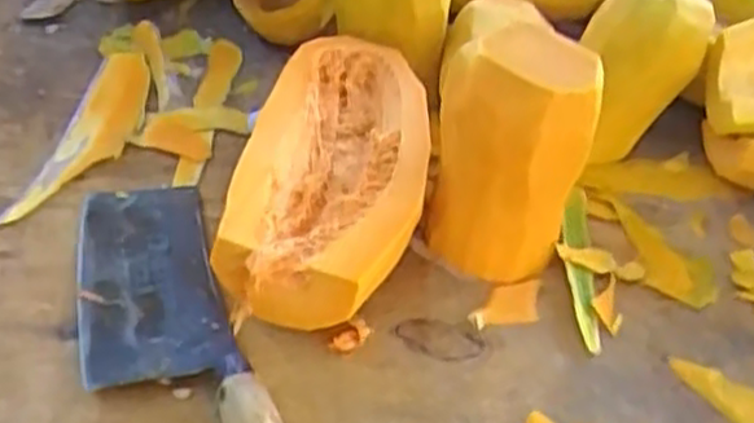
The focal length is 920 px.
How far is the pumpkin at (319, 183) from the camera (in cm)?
58.6
